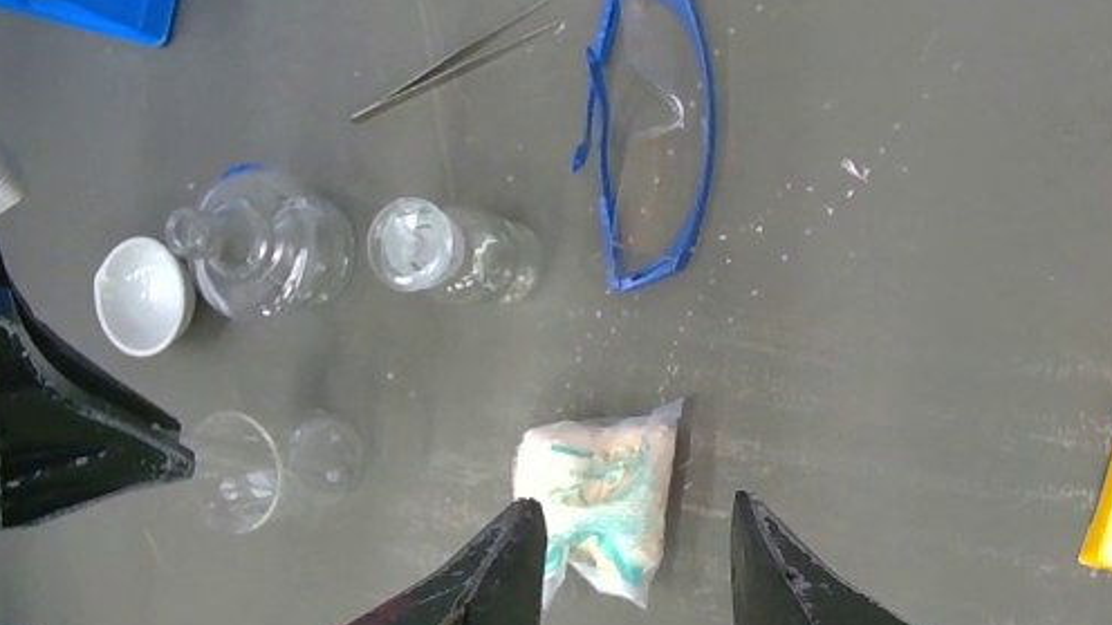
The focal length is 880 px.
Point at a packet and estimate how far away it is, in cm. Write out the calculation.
Pixel: (592, 469)
Edges: (596, 419), (600, 592)
Span in pixels = sqrt((600 - 596)^2 + (592 - 419)^2) = 173 px
Physical span: about 8.0 cm
Distance from the camera = focal length * physical span / span in pixels = 880 * 8.0 / 173 = 40.7 cm
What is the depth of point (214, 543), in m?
0.51
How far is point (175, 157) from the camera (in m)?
0.50
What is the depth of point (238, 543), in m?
0.50
